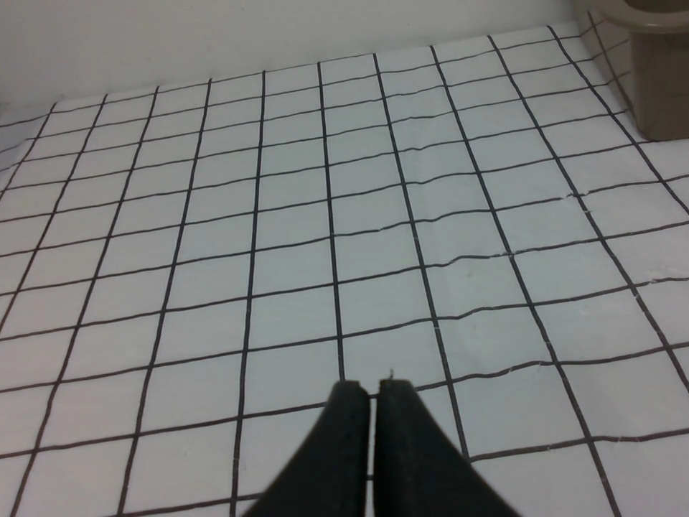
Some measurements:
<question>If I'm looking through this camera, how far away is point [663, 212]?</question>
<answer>~349 mm</answer>
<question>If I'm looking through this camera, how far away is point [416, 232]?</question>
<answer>~367 mm</answer>
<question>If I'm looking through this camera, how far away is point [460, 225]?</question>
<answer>~365 mm</answer>
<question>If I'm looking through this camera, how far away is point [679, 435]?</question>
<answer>~251 mm</answer>
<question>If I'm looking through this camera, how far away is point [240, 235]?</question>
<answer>~389 mm</answer>
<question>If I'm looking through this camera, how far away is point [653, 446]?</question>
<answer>~249 mm</answer>
